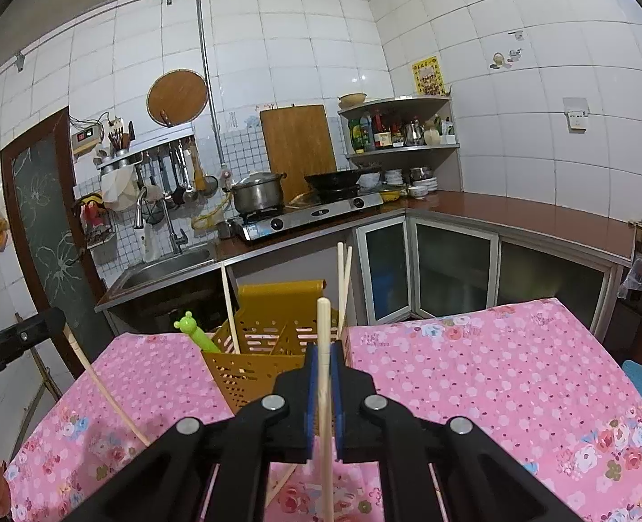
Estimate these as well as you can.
Question: Tell me how far into the scene the green frog-topped utensil @ <196, 332> sits, measured from the camera. In feet, please. Just the number.
Answer: 0.9

Question: depth check: the spot at <279, 334> vs the spot at <104, 225>, which is farther
Answer: spot at <104, 225>

Question: Tell me the distance between the camera and the spot at <363, 116>. In feet, please. Just the number.
Answer: 5.4

Question: Where along the depth axis is the spot at <394, 158>, counting from the camera, in feet? Just the number.
Answer: 6.0

Question: How far does the spot at <321, 118> lie from the point of view of this shot, in feet? Just the number.
Answer: 5.4

Question: Say the depth of the spot at <308, 79>. In feet, please. Just the number.
Answer: 5.1

Question: depth from camera for the spot at <470, 222>
In feet, please. Just the number.
Answer: 3.3

Question: In three-dimensional space, how far apart are the spot at <363, 116> and the green frog-topped utensil @ <196, 332>, in feet? Just the number.
Answer: 5.8

